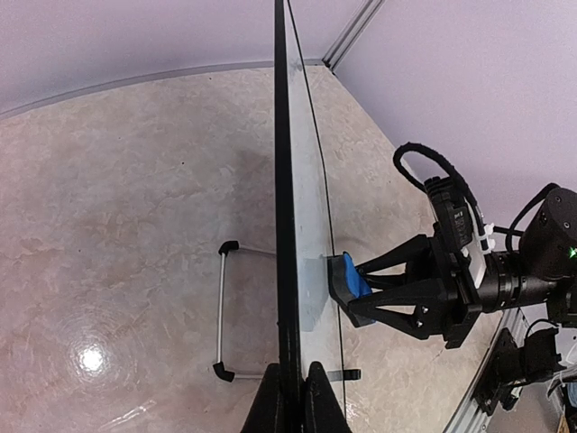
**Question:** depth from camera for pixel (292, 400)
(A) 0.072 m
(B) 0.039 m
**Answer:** (A) 0.072 m

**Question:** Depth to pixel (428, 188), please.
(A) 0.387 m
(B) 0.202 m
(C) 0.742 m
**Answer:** (B) 0.202 m

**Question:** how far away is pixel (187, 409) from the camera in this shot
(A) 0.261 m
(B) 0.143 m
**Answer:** (A) 0.261 m

